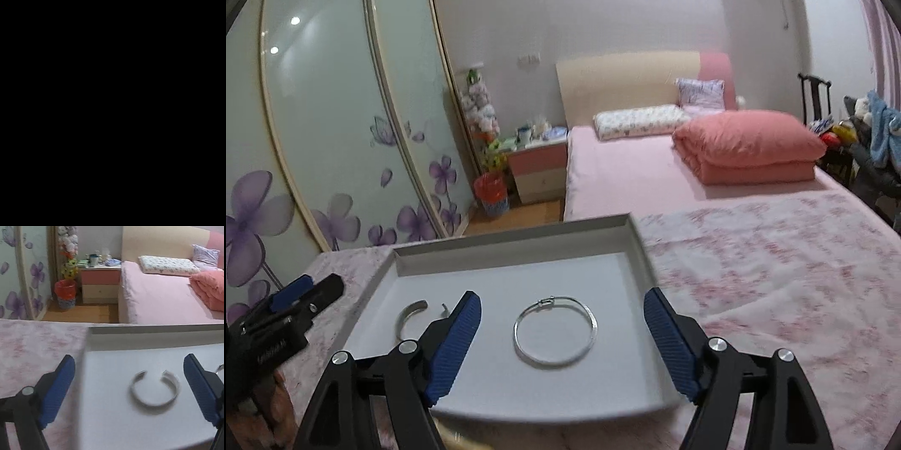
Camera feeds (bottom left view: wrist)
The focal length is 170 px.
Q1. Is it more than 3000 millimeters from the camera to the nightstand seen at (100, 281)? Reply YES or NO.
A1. NO

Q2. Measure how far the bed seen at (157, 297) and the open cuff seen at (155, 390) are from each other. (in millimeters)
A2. Somewhere around 1047 millimeters.

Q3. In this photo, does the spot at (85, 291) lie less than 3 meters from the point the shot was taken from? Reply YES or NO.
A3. YES

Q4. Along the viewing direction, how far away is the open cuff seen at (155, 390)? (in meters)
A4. Roughly 0.220 meters.

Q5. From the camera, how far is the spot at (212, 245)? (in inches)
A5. The camera is 65.9 inches from the spot at (212, 245).

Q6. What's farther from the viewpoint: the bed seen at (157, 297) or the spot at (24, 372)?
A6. The bed seen at (157, 297), it's more distant.

